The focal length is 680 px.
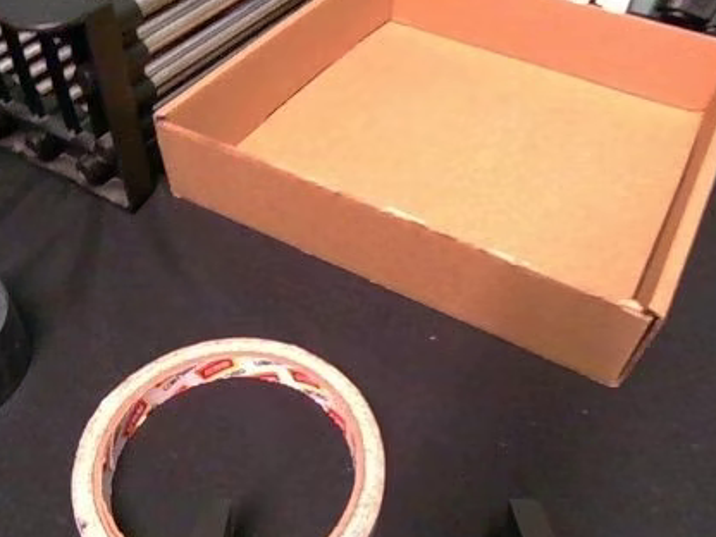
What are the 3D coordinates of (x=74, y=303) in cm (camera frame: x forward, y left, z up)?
(25.4, 10.7, -1.4)

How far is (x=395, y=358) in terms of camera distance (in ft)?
0.79

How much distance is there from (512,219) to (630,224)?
2.03 inches

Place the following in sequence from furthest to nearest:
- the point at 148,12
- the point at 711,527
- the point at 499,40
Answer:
the point at 499,40 → the point at 148,12 → the point at 711,527

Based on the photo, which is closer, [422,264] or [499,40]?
[422,264]

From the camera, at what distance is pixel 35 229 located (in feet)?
0.93

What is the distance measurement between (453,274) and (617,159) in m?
0.14

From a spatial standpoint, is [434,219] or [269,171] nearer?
[269,171]

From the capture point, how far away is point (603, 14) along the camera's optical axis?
0.36m

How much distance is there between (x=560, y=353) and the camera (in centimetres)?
23.8

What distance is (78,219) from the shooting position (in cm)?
28.8

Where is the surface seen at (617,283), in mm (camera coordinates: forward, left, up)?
(270, -102, -6)

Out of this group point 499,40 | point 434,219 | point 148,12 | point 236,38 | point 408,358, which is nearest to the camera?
point 408,358

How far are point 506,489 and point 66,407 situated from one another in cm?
14.6

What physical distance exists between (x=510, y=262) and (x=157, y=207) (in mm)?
156

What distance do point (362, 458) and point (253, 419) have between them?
41 millimetres

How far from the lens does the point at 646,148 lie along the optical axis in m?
0.34

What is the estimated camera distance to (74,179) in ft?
0.98

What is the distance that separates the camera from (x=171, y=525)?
19.4 cm

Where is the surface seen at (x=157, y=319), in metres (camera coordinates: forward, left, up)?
(0.250, 0.075, -0.019)

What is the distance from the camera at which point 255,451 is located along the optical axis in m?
0.21

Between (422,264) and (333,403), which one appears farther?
(422,264)

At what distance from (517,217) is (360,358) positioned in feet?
0.34
